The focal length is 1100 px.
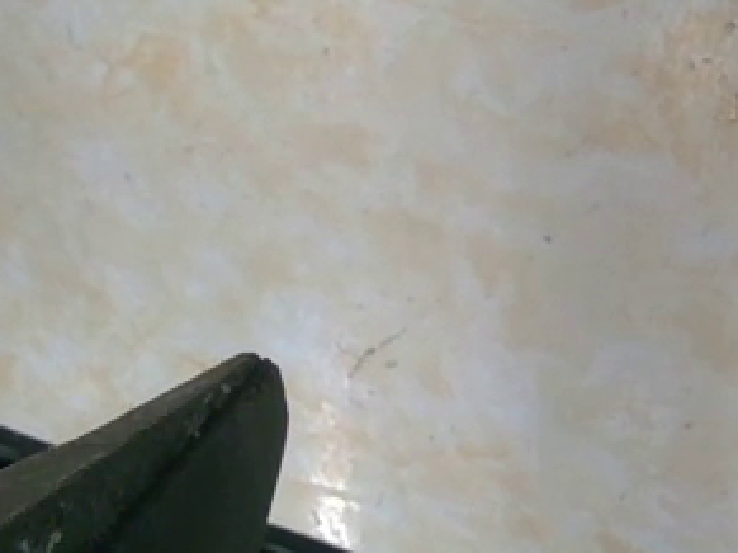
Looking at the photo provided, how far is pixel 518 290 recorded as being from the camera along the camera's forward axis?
327 millimetres

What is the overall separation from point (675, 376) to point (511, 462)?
71 mm

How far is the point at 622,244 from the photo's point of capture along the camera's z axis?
302 millimetres

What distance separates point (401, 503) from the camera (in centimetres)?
39.7

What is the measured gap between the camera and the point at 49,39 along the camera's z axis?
36.5cm

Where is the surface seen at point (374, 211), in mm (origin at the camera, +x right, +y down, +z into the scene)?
(3, -20, 338)

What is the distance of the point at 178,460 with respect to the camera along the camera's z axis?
0.121m

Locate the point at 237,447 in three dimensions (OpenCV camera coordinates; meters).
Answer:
(-0.014, 0.020, 0.137)

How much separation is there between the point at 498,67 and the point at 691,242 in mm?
71

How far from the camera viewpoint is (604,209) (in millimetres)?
300

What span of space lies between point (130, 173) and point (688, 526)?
0.694 feet

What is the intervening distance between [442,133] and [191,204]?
0.318 feet

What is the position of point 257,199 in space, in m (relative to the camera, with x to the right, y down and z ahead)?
(-0.032, -0.024, 0.358)

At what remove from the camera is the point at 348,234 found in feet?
1.140

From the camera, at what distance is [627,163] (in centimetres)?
28.9

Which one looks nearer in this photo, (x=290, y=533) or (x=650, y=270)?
(x=650, y=270)

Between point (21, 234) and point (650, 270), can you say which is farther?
point (21, 234)

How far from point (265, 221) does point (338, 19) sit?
7.7cm

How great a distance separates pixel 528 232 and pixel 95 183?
0.498 ft

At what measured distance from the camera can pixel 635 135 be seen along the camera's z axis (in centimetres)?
28.4
